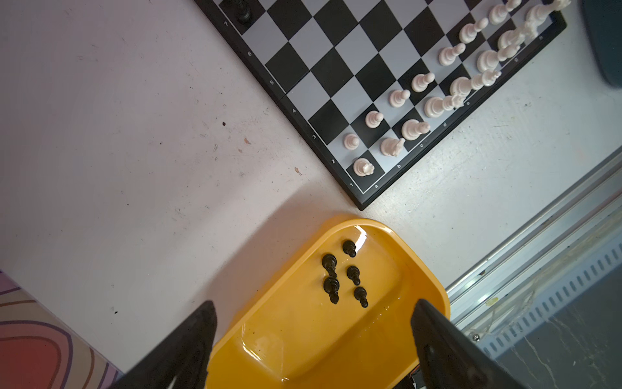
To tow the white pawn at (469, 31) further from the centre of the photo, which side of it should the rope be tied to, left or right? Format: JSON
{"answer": "right"}
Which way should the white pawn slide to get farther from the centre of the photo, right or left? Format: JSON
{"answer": "right"}
